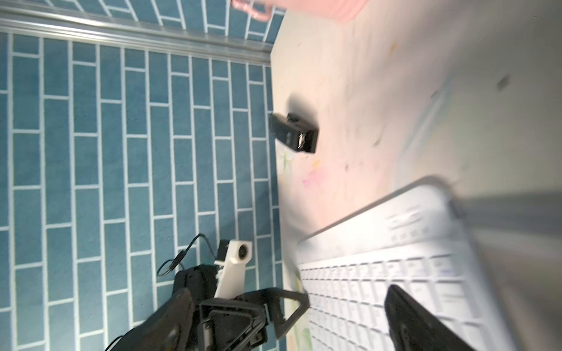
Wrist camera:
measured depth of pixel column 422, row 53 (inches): 4.5
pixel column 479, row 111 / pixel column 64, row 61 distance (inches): 23.0
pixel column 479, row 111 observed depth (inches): 3.6
